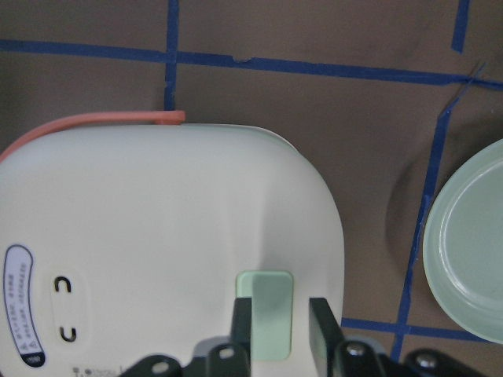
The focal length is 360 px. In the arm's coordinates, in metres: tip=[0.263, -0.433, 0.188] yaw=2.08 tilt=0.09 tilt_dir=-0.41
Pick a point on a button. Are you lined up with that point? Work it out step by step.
Button: at (265, 315)
Spot straight below the gripper: (280, 317)
Error right in the image: about -0.006 m
Error up in the image: about 0.001 m
Image right, in the arm's axes = (cos(yaw), sin(yaw)) = (cos(2.08), sin(2.08)) = (-0.487, 0.873)
Image up, in the arm's axes = (-sin(yaw), cos(yaw)) = (-0.873, -0.487)
Move = error right * image right + error up * image up = -0.006 * (-0.487, 0.873) + 0.001 * (-0.873, -0.487) = (0.002, -0.006) m
Target = tip + move = (0.263, -0.433) + (0.002, -0.006) = (0.265, -0.439) m
Length of the move = sqrt(0.002^2 + (-0.006)^2) = 0.006 m
Lined up (within 0.02 m)? 0.006 < 0.02, so yes
